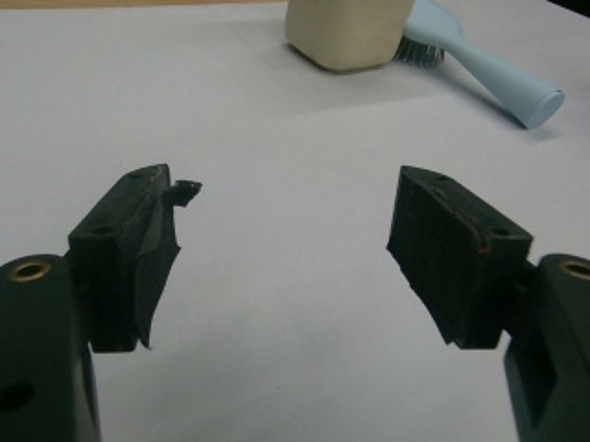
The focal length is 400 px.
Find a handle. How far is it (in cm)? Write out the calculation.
Pixel: (526, 94)
Edge pixels: (462, 63), (552, 113)
Apparent size = √((552 − 462)² + (113 − 63)²) = 103 px
True size ≈ 7.9 cm
Depth = focal length × true size / apparent size = 400 × 7.9 / 103 = 30.7 cm
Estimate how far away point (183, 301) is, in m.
0.158
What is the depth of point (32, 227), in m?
0.175
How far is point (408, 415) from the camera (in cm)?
13.6
